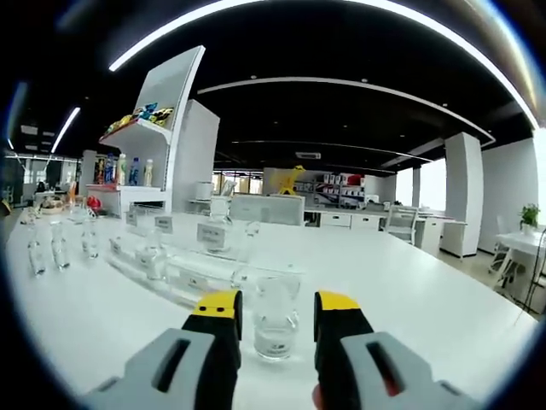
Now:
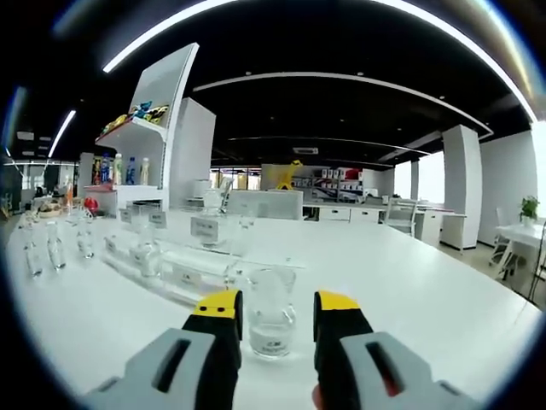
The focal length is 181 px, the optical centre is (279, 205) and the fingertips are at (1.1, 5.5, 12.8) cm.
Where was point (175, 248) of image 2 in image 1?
[181, 253]
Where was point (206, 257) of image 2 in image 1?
[212, 262]
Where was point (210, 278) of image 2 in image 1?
[216, 283]
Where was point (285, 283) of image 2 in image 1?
[291, 291]
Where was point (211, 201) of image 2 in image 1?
[218, 208]
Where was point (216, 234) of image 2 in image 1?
[222, 241]
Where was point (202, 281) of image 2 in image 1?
[209, 286]
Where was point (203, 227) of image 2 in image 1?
[209, 234]
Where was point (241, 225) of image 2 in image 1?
[247, 233]
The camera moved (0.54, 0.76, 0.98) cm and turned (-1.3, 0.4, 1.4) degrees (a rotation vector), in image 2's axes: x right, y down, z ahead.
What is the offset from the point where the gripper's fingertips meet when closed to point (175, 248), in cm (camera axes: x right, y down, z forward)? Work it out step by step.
Match in image 1: (181, 253)
Lens distortion: too large to triangulate
Depth by eye ≈ 23.6 cm
Right of the camera ≈ -15.9 cm
Down from the camera ≈ 6.6 cm
From the fingertips = (right, down, depth) - fingertips = (-15.9, 6.6, 23.6) - (1.1, 5.5, 12.8) = (-17.0, 1.1, 10.8) cm
If I closed now, would that point be between the fingertips? no
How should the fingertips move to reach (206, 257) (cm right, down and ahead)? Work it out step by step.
Match in image 1: (212, 262)
Lens distortion: small
With the camera's turn undone = (212, 262) rotated by (1.3, -0.4, -1.4) degrees = (212, 259)
Parallax in x = 212 - 206 = 6 px, too small to triangulate
Depth by eye ≈ 23.1 cm
Right of the camera ≈ -10.2 cm
Down from the camera ≈ 7.3 cm
From the fingertips = (right, down, depth) - fingertips = (-10.2, 7.3, 23.1) - (1.1, 5.5, 12.8) = (-11.3, 1.8, 10.3) cm
If I closed now, would that point be between the fingertips? no
